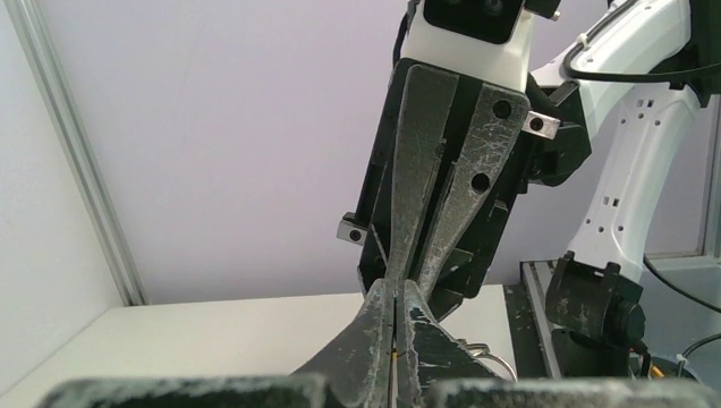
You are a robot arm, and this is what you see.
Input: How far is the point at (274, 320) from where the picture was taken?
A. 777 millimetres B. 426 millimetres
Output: A
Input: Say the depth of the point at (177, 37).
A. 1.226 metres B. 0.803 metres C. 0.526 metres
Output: B
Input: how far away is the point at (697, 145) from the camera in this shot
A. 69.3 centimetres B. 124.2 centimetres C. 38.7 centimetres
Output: A
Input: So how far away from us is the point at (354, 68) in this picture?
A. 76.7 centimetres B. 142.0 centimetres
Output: A
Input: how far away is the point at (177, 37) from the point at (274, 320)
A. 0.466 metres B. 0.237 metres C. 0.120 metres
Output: A
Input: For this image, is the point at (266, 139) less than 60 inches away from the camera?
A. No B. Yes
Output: B
